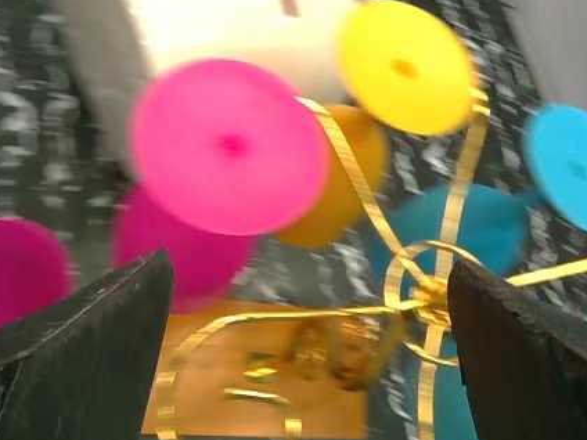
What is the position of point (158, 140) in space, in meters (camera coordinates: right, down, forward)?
(-0.049, -0.029, 0.200)

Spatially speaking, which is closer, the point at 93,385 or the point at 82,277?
the point at 93,385

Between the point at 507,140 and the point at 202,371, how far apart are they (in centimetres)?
51.7

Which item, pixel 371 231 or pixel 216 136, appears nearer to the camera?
pixel 216 136

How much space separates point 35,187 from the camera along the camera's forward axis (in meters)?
0.509

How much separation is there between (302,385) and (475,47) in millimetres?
553

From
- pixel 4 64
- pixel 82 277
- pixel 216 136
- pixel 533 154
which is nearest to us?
pixel 216 136

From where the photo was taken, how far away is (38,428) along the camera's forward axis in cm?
8.3

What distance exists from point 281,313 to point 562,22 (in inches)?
25.14

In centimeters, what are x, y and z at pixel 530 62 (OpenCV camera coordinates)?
(36.8, -24.3, 81.4)

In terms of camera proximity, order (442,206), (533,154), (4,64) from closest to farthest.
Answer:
(533,154) → (442,206) → (4,64)

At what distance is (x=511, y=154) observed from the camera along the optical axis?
2.415 feet

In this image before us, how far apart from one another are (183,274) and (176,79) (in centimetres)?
11.4

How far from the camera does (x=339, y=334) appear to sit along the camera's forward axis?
0.538m

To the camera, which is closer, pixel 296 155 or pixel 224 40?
pixel 296 155

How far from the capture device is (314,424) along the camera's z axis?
1.687 feet

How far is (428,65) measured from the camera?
258mm

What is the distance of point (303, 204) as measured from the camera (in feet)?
0.691

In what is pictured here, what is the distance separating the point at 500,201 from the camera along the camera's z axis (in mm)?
320

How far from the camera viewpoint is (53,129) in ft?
1.742

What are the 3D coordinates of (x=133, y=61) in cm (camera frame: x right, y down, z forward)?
(-10.6, -10.5, 35.8)

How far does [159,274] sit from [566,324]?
0.096m

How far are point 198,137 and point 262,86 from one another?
3.6 centimetres
